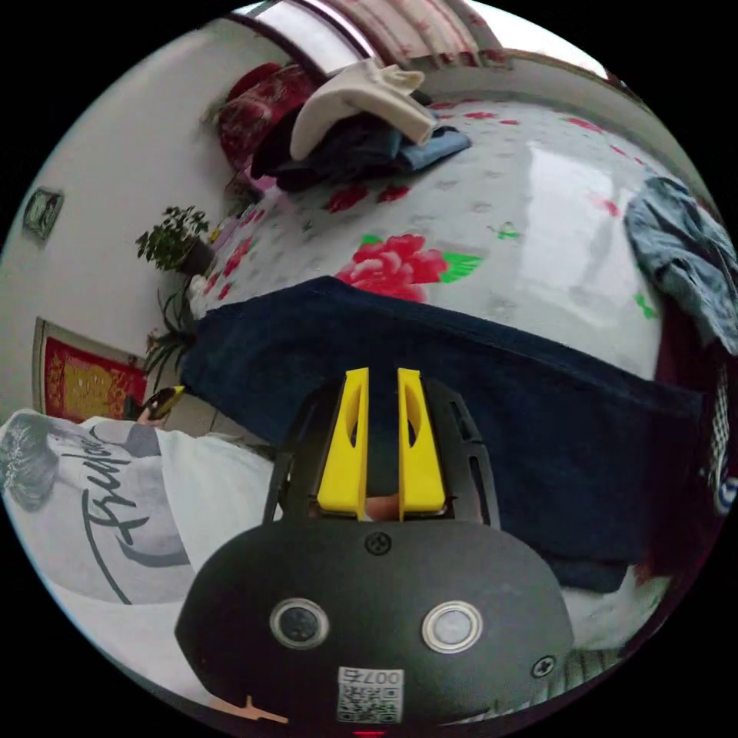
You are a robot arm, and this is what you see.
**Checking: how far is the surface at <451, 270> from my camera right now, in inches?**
~10.9 inches

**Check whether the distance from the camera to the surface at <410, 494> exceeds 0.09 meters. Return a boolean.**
false

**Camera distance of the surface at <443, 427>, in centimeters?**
~8.1 centimeters

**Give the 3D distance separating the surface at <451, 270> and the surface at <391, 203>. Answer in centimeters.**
~25.9 centimeters

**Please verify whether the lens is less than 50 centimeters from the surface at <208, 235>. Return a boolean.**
false

